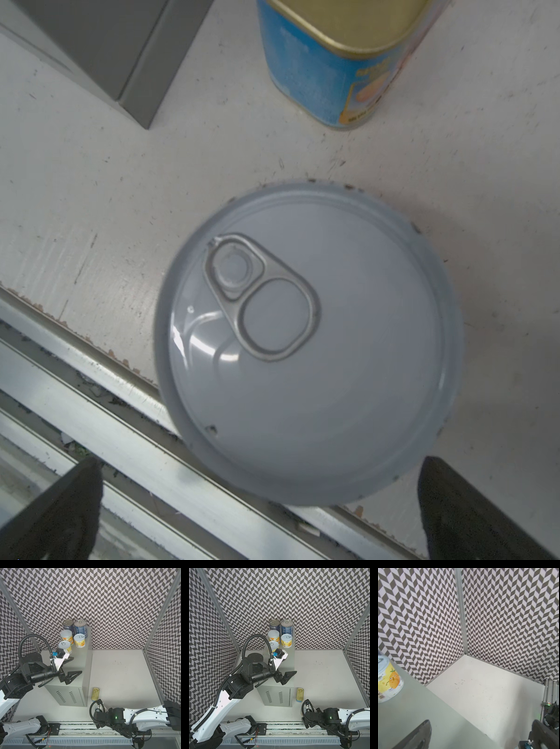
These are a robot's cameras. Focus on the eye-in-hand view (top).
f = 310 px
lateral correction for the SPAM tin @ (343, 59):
Right.
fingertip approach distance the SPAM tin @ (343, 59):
4.1 centimeters.
